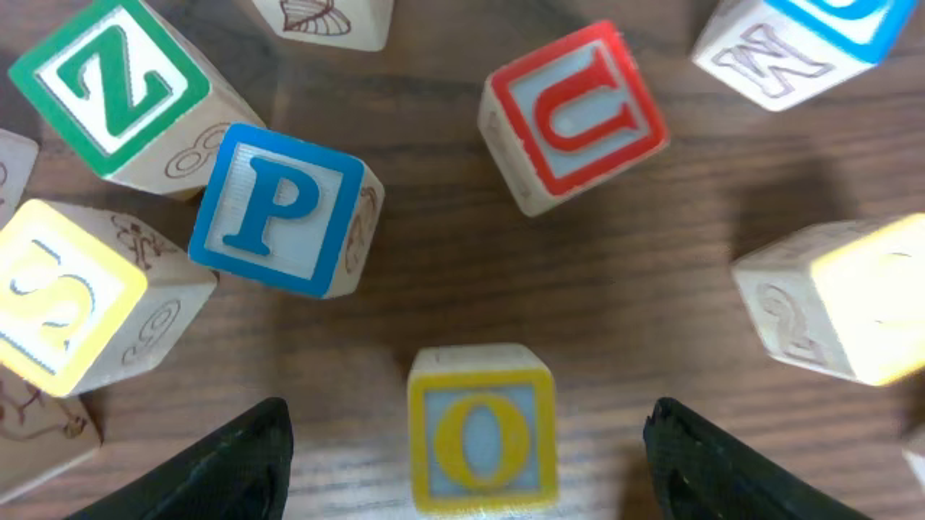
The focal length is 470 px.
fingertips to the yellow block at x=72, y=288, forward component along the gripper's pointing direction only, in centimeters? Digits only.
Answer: 0.9
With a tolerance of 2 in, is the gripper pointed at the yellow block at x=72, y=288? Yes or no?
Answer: no
